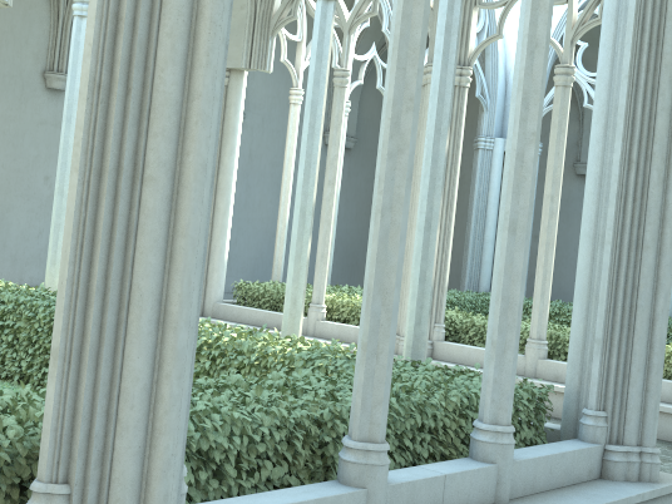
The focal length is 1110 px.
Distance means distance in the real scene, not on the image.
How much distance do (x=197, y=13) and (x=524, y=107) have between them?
2.93 meters

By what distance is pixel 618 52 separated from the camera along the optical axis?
25.4 ft

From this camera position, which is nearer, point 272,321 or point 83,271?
point 83,271

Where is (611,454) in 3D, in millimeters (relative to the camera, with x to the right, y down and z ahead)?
(1835, 1351, 7636)

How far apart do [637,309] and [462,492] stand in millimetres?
2220

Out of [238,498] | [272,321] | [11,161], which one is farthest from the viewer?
[11,161]

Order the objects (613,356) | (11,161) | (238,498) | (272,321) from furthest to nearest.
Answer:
(11,161)
(272,321)
(613,356)
(238,498)

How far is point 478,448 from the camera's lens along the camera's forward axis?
21.4 feet

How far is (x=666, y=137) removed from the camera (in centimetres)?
769

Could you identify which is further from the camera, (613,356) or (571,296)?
(571,296)

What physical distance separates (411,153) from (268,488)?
1.81 metres

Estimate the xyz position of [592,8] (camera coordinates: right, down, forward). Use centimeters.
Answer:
(301, -287, 1317)

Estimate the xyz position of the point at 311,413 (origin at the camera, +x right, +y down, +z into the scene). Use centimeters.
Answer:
(-13, 82, 574)

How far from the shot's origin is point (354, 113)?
2573 cm

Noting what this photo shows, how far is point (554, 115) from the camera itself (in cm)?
1330

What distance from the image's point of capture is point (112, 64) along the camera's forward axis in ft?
13.1

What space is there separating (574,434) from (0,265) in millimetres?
13046

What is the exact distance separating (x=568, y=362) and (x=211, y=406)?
11.2ft

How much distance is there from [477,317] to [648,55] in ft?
23.1

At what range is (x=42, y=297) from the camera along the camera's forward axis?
1028 centimetres

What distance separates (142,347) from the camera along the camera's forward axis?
4033mm

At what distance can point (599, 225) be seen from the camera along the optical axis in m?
7.82
